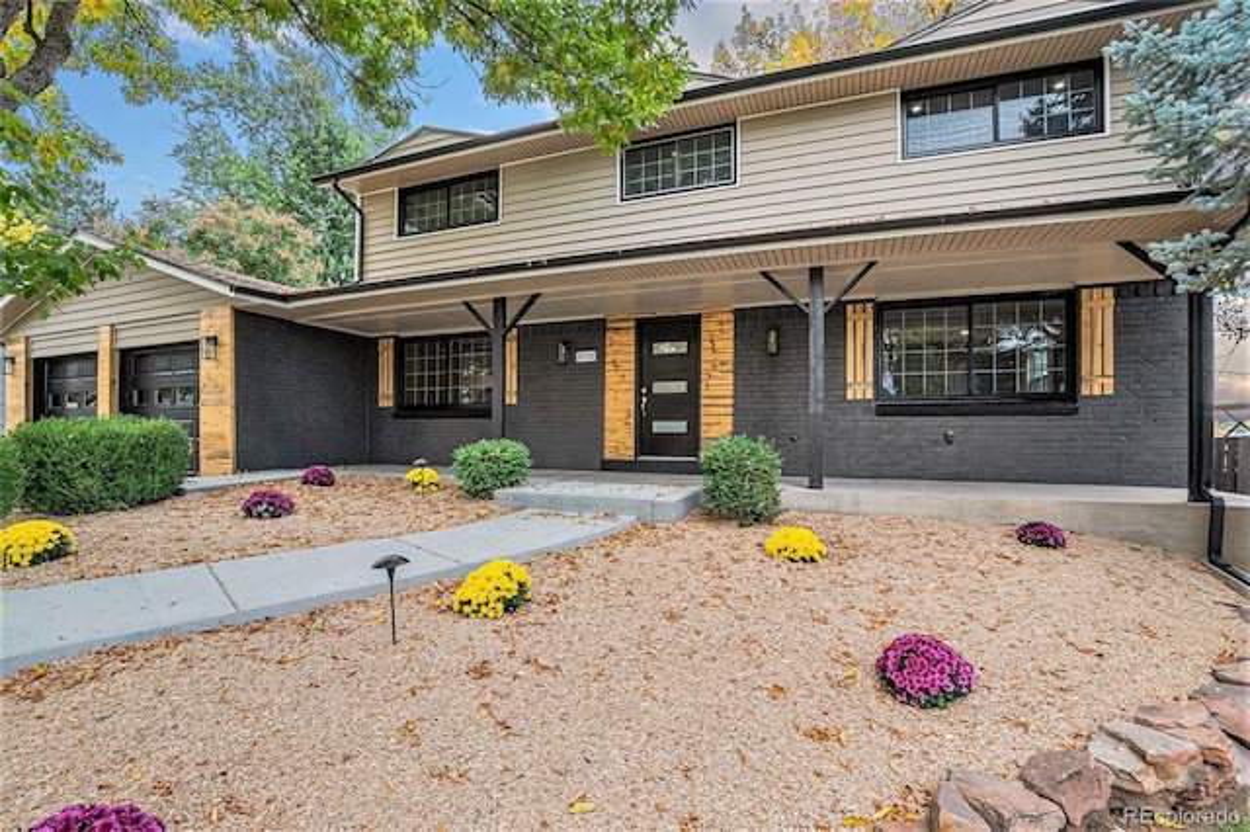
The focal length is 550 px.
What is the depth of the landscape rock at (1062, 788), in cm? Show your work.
Opposite edges: (1018, 778), (1110, 778)
Real size ≈ 32.9 cm
Size in the image = 1110 − 1018 = 92 px
Depth = focal length × real size ÷ size in the image = 550 × 32.9 ÷ 92 = 196.7 cm
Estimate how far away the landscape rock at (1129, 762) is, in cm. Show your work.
Opposite edges: (1091, 736), (1156, 793)
Real size ≈ 33.2 cm
Size in the image = √((1156 − 1091)² + (793 − 736)²) = 86 px
Depth = focal length × real size ÷ size in the image = 550 × 33.2 ÷ 86 = 212.3 cm
